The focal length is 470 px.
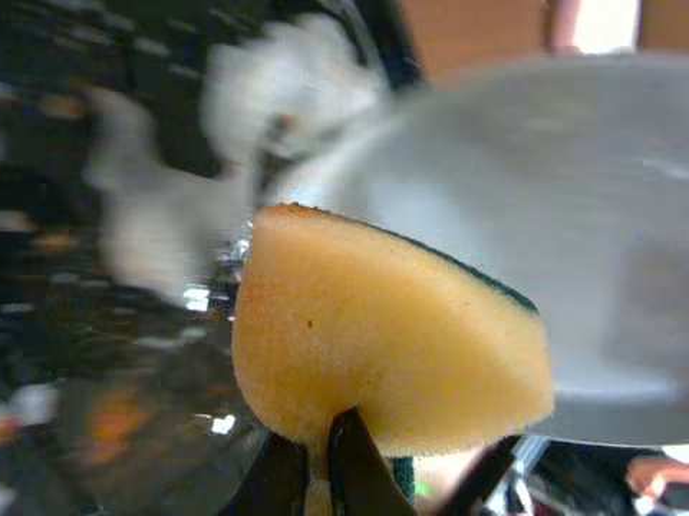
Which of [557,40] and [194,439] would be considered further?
[557,40]

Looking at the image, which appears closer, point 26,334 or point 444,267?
point 444,267

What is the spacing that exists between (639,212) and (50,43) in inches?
7.73

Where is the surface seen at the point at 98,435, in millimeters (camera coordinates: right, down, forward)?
(-101, 73, 186)

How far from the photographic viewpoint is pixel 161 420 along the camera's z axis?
20.6 cm

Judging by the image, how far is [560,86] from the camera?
0.343 feet

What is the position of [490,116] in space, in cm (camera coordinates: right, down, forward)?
(3.4, -3.4, 11.2)

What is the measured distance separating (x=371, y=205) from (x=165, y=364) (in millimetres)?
125

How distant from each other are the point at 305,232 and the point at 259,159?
0.159m

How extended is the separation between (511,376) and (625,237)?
9.9 centimetres

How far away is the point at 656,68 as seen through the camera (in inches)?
3.98

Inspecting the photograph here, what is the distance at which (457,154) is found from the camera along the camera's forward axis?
124 millimetres

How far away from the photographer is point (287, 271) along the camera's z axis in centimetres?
7.3

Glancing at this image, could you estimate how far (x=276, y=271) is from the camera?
7.3cm

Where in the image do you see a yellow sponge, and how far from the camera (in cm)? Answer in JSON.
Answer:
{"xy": [386, 344], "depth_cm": 7.6}

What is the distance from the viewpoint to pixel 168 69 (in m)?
0.181

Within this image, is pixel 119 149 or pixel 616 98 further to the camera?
pixel 119 149

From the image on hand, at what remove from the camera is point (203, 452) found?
8.90 inches
